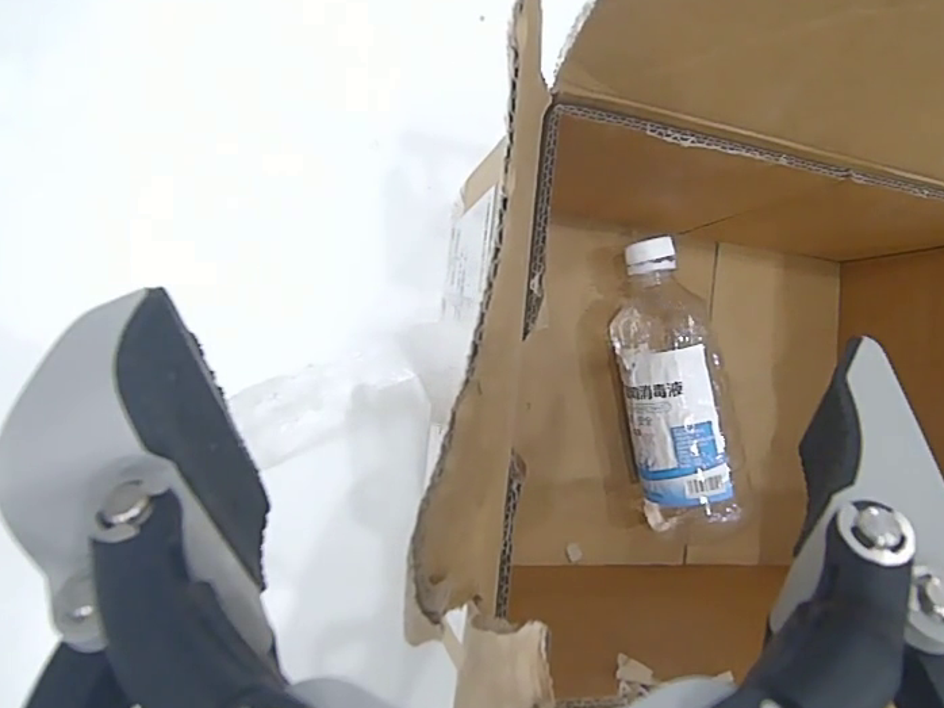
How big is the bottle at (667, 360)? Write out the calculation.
Actual size: about 17.3 cm
Endpoints: (643, 240), (699, 519)
Apparent size = sqrt((699 - 643)^2 + (519 - 240)^2) = 285 px
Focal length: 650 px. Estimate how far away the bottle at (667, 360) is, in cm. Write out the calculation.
Distance from the camera = focal length * actual size / apparent size = 650 * 17.3 / 285 = 39.5 cm
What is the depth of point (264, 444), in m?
0.360
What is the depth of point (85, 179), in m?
0.339
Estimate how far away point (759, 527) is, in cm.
45.4
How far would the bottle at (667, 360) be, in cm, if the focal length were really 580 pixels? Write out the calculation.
Distance from the camera = focal length * actual size / apparent size = 580 * 17.3 / 285 = 35.2 cm
